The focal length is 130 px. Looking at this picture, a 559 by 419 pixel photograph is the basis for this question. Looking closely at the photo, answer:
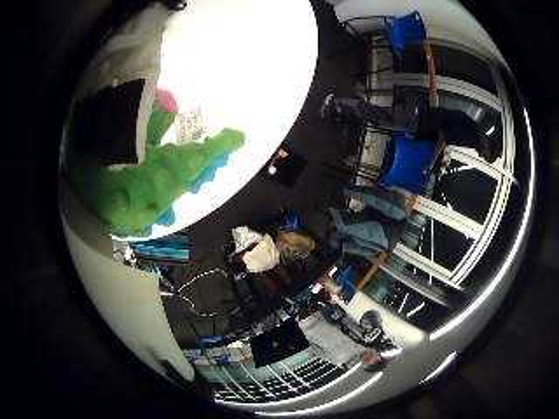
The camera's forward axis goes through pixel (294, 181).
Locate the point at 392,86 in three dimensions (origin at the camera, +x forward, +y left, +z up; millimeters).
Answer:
(1583, -1681, 1600)

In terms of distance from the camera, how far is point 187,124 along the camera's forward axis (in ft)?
0.690

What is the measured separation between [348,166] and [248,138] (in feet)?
6.274

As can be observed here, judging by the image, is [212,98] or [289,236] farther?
[289,236]

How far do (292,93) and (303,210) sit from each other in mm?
1441

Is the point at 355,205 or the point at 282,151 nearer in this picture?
the point at 282,151

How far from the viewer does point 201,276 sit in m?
1.077

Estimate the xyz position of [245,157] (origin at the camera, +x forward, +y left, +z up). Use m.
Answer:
(0.313, 0.125, 0.052)

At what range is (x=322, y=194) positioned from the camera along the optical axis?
174.8cm

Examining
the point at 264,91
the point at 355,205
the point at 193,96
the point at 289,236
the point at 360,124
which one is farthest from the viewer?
the point at 355,205

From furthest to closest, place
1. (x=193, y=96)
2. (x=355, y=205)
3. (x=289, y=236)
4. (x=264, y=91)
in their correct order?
(x=355, y=205), (x=289, y=236), (x=264, y=91), (x=193, y=96)

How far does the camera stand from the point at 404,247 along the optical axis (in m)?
1.513

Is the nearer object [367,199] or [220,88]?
[220,88]

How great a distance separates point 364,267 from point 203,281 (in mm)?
2874

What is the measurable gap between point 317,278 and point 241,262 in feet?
2.330

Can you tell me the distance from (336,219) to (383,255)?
4.191ft

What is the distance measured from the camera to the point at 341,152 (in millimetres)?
1747

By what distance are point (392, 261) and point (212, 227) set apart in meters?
3.102

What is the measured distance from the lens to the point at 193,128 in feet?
0.720

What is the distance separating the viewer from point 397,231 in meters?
0.854

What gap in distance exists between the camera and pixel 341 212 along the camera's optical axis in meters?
1.222

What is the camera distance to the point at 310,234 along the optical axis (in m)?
1.082

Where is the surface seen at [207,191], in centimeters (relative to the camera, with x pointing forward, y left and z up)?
(27.9, 21.6, -3.1)
